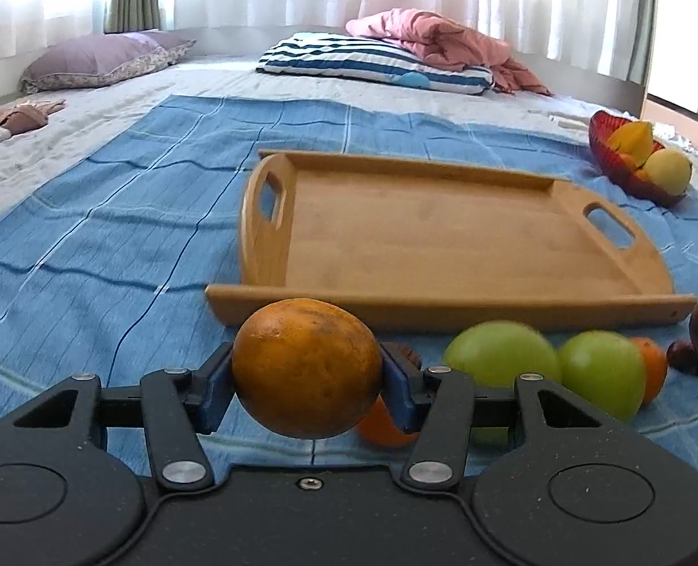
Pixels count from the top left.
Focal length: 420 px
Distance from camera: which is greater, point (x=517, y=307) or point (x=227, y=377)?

point (x=517, y=307)

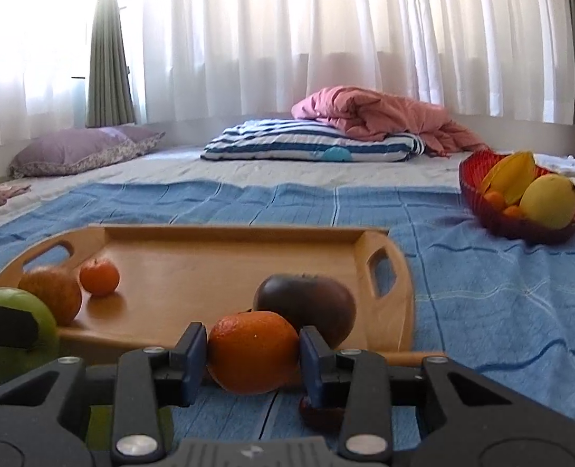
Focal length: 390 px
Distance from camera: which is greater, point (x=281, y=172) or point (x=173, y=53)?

point (x=173, y=53)

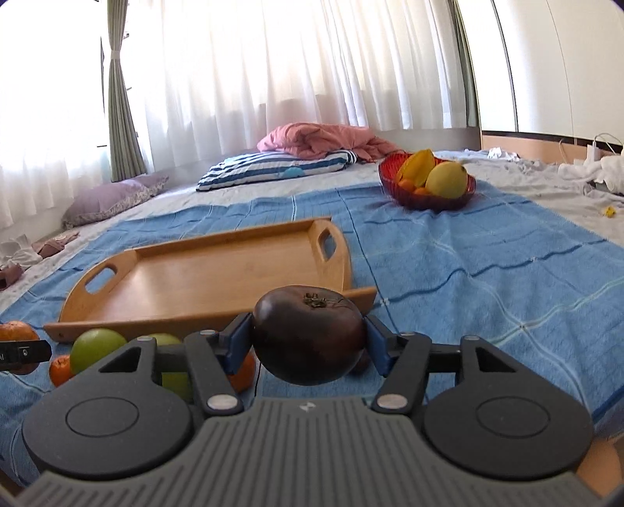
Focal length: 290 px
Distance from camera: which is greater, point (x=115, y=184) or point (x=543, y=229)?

point (x=115, y=184)

